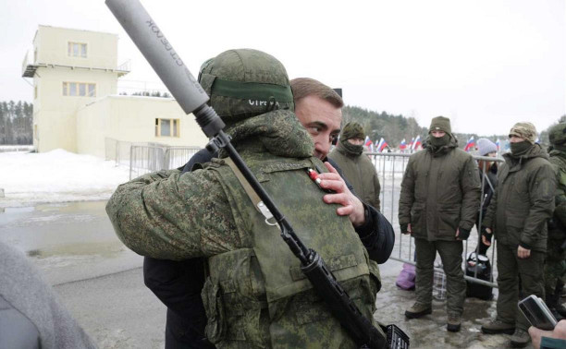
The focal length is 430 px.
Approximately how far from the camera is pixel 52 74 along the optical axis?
3152 cm

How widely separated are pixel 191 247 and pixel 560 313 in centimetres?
502

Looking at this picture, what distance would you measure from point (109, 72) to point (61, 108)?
14.5 feet

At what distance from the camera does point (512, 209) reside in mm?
4344

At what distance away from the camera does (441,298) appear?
528cm

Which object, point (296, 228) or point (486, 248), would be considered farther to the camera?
point (486, 248)

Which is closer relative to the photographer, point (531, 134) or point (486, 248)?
point (531, 134)

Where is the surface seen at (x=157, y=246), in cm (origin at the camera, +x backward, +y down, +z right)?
(-137, 23, -40)

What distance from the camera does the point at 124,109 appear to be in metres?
25.5

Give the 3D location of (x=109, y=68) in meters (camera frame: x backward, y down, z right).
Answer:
(-32.66, -7.99, -13.08)

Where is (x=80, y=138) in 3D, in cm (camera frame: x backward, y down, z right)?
(-3145, -259, -1469)

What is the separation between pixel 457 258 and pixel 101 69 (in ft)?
109

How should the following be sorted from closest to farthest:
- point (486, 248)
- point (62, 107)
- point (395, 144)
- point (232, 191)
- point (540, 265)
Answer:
point (232, 191), point (540, 265), point (486, 248), point (62, 107), point (395, 144)

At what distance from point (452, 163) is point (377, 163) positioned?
3.65 meters

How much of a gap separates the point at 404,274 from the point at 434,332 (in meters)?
1.36

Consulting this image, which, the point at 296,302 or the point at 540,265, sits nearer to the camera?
the point at 296,302

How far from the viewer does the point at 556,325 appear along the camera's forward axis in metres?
1.90

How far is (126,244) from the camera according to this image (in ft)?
4.65

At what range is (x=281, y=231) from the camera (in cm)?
128

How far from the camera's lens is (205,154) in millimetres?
1867

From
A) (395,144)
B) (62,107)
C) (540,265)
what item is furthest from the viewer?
(395,144)

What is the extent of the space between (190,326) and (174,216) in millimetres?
644

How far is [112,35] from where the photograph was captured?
33.2 meters
